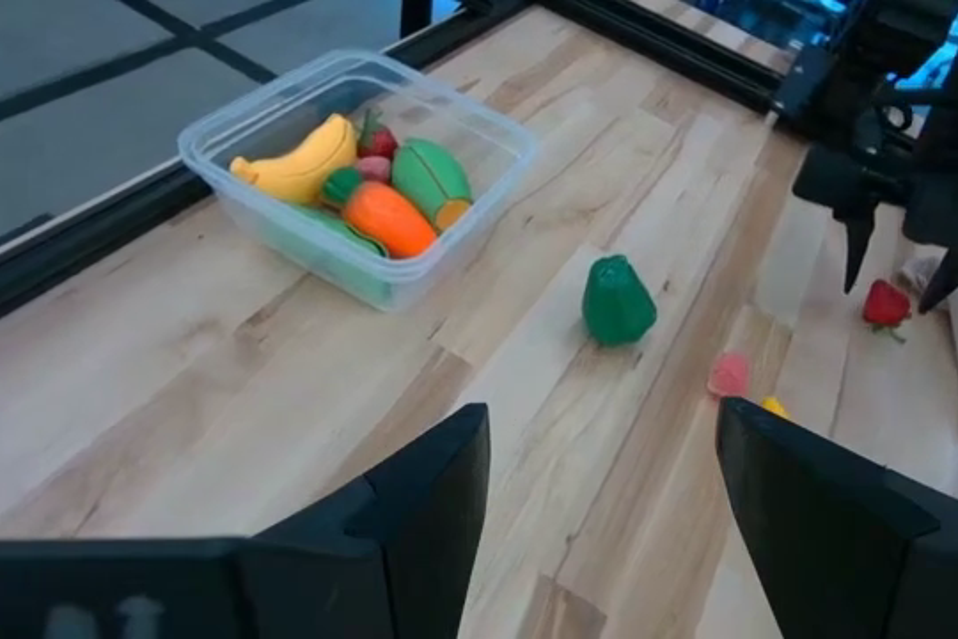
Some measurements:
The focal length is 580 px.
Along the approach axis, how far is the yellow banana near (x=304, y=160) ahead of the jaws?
About 11.9 in, forward only.

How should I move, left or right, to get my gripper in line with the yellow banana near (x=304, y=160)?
Left, judging by the image.

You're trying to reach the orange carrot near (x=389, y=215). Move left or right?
For the orange carrot near (x=389, y=215), it's left.

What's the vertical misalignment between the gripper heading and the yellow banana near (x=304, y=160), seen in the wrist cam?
1.1 in up in the tool frame.

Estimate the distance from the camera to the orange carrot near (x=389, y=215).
14.7 in from the camera.

